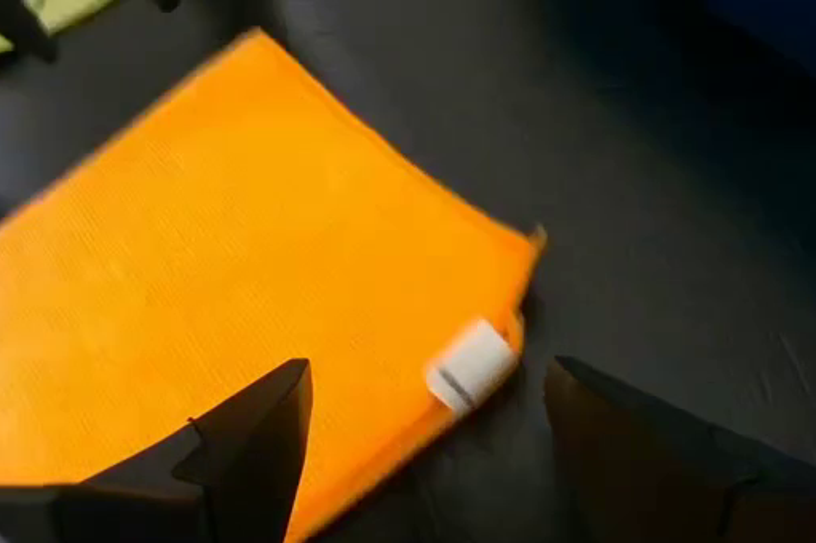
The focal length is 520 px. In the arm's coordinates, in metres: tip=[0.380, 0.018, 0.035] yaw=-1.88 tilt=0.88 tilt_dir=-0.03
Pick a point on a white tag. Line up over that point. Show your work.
White tag: at (471, 366)
Going straight down, the gripper lands at: (448, 406)
Gap right in the picture ≈ 0.008 m
Gap up in the picture ≈ 0.009 m
Picture right, in the arm's axes = (cos(yaw), sin(yaw)) = (cos(-1.88), sin(-1.88)) = (-0.304, -0.953)
Picture up, in the arm's axes = (-sin(yaw), cos(yaw)) = (0.953, -0.304)
Move = gap right × picture right + gap up × picture up = 0.008 × (-0.304, -0.953) + 0.009 × (0.953, -0.304) = (0.006, -0.010) m
Goal = tip + move = (0.380, 0.018) + (0.006, -0.010) = (0.386, 0.008) m
Distance to move = √(0.006² + (-0.010)²) = 0.012 m
Lined up to begin with (within 0.02 m)? 0.012 < 0.02, so yes
